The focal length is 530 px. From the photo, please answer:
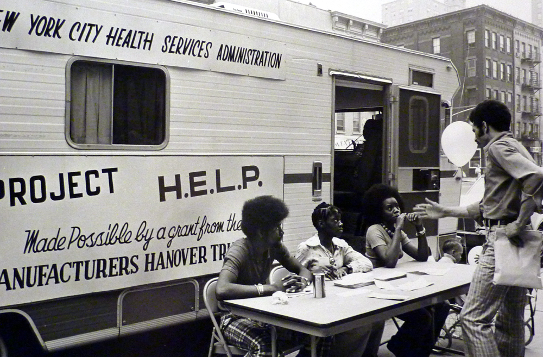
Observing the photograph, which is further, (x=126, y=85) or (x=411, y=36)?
(x=411, y=36)

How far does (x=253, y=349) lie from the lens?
10.2 ft

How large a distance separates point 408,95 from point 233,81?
2.54 m

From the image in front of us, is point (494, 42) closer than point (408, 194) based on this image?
No

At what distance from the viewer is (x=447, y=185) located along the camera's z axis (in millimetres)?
6695

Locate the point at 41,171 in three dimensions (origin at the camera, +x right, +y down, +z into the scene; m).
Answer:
(-1.48, -0.05, 3.41)

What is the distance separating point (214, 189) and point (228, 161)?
27 cm

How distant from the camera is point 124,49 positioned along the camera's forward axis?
3801 mm

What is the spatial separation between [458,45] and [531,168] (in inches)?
1538

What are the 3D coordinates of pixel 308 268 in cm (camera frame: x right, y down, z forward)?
(29, 71, 418)

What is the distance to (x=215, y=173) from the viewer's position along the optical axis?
4.27m

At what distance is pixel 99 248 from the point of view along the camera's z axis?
3.63 meters

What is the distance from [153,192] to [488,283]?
2358 millimetres

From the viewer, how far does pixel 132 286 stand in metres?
3.81

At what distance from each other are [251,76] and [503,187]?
224 centimetres

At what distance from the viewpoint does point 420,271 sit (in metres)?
4.16

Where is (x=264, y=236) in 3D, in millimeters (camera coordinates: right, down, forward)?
(-50, 396, 3615)

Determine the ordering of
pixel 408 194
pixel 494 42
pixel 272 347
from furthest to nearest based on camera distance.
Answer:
pixel 494 42, pixel 408 194, pixel 272 347

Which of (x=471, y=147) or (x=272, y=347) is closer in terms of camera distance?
(x=272, y=347)

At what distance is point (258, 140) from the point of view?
15.0 feet

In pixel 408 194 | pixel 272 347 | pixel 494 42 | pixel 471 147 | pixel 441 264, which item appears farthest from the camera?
pixel 494 42

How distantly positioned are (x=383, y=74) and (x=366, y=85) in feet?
0.89

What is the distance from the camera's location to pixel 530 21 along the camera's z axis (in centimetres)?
3078
